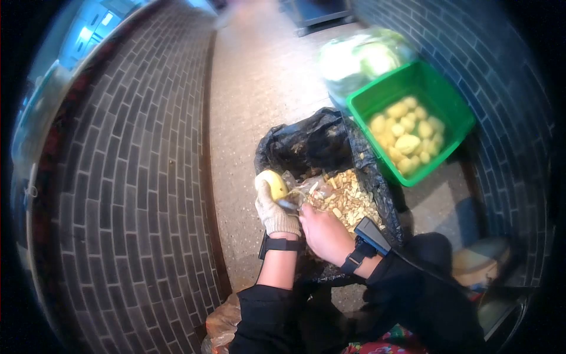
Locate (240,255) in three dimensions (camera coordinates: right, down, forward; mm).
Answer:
(-242, 413, 905)

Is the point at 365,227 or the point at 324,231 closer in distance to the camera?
the point at 365,227

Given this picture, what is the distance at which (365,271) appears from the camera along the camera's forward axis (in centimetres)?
24.6

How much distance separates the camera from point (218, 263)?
87.7cm

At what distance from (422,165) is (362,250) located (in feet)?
1.99

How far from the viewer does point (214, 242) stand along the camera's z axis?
2.966ft

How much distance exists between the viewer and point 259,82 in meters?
1.15

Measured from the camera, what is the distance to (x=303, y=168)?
2.707 feet

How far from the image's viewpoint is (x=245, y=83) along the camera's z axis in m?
1.21

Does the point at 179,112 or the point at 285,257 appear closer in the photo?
the point at 285,257

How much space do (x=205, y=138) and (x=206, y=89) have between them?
1.818 ft

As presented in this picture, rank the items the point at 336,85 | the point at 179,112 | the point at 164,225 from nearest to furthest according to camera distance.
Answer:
1. the point at 164,225
2. the point at 336,85
3. the point at 179,112

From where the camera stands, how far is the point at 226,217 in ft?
3.17

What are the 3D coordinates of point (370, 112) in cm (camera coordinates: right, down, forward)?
(38.9, -30.5, 72.2)

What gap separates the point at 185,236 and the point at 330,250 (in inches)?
28.63

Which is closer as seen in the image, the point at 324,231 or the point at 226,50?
the point at 324,231

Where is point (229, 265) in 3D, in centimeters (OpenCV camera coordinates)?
(-31.3, 48.4, 91.0)

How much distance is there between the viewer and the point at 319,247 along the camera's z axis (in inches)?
11.18

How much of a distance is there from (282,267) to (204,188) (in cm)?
79.8

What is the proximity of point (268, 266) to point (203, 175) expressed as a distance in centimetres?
82.9

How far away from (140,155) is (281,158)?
0.63m

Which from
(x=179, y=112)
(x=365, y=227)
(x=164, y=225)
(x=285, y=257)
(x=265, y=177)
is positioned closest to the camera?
(x=365, y=227)

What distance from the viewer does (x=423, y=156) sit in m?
0.61
